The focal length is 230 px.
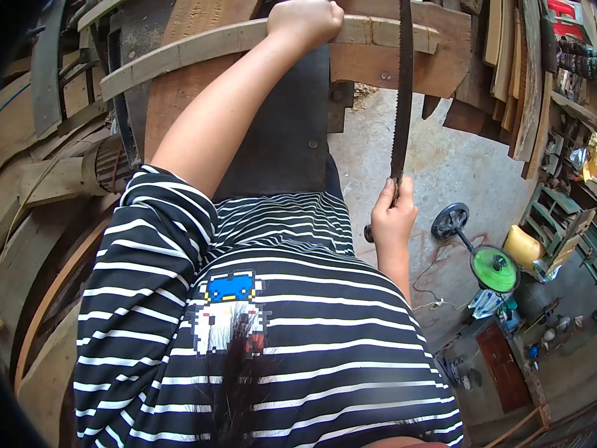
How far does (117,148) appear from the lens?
1.762ft

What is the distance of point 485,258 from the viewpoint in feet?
3.78

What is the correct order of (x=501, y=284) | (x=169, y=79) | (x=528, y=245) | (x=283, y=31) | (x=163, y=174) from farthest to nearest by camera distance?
(x=528, y=245), (x=501, y=284), (x=169, y=79), (x=283, y=31), (x=163, y=174)

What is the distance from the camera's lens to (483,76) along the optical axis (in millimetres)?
264

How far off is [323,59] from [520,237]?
2840mm

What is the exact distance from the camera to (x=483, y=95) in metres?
0.29

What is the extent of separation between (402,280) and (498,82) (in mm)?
420

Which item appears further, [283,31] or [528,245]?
[528,245]

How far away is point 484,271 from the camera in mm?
1220

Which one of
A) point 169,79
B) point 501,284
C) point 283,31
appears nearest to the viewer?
point 283,31

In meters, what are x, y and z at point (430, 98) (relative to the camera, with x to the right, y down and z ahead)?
(0.243, -0.239, 0.332)

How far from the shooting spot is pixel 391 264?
33.0 cm

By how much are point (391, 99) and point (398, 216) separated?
105.9 cm

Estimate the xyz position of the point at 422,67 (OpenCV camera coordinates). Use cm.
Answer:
(20.0, -26.6, 27.7)

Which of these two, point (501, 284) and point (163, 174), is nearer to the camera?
point (163, 174)

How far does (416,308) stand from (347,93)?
3.14 m

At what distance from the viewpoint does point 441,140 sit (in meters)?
1.22

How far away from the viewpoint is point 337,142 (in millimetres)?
1228

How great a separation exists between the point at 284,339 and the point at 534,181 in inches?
112.86

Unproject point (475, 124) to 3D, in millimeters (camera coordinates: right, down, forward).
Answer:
(376, -219, 351)

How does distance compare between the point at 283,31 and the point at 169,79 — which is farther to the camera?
the point at 169,79

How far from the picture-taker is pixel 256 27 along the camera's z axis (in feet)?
0.76

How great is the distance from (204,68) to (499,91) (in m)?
0.52
